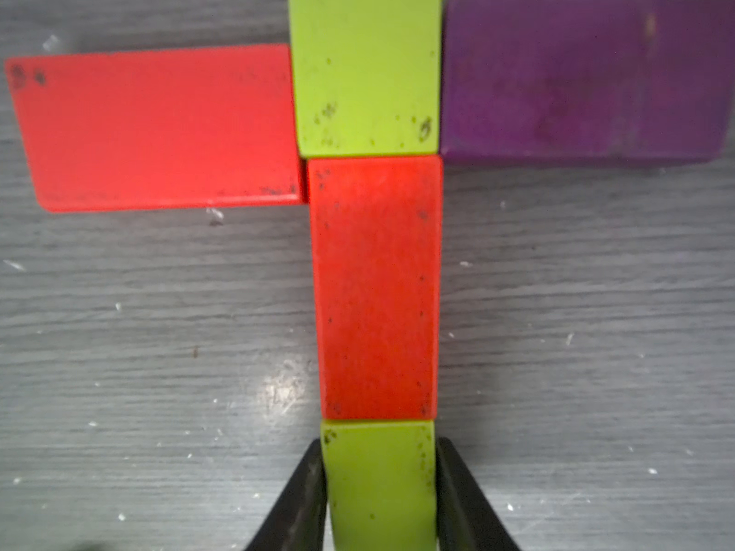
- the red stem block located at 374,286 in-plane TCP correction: left 3 millimeters / up 56 millimeters
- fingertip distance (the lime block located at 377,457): 23 millimeters
